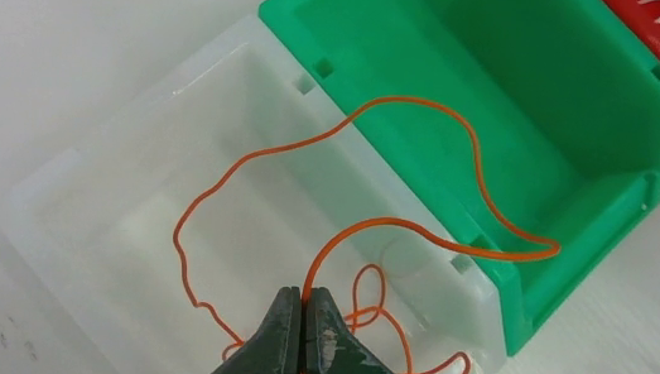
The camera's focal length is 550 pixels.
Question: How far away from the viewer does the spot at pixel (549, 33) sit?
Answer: About 26.6 cm

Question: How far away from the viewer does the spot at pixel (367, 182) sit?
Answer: About 20.7 cm

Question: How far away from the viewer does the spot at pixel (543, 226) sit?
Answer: About 28.8 cm

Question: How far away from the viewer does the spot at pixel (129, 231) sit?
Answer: About 25.9 cm

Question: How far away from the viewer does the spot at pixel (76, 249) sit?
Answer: About 25.3 cm

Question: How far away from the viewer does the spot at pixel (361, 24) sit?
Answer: About 29.4 cm

